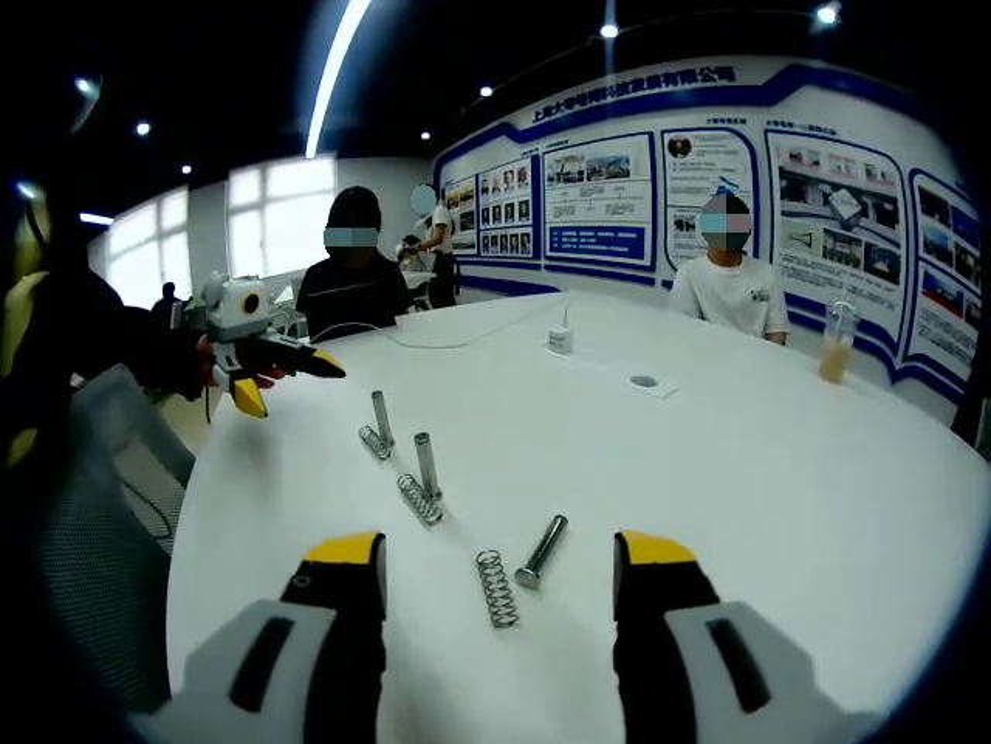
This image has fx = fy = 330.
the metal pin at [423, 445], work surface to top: 5.7 cm
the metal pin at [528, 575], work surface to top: 1.6 cm
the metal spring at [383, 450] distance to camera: 30.1 cm
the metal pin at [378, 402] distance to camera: 29.3 cm
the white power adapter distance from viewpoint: 53.9 cm
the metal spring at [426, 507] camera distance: 23.2 cm
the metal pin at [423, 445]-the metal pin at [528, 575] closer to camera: the metal pin at [528, 575]
